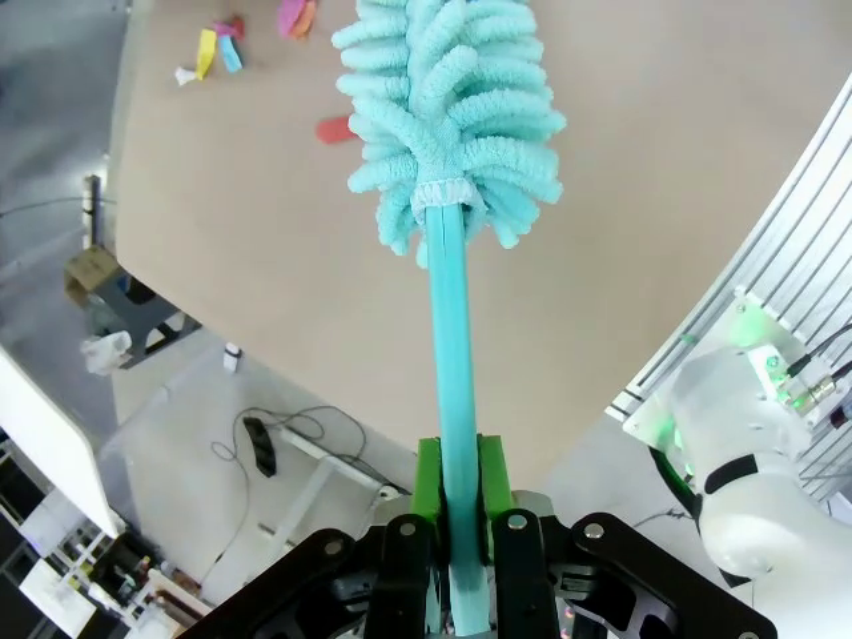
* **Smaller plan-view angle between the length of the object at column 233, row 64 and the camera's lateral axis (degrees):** 72 deg
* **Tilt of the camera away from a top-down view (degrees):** 35 deg
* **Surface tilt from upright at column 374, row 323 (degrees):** 90 deg
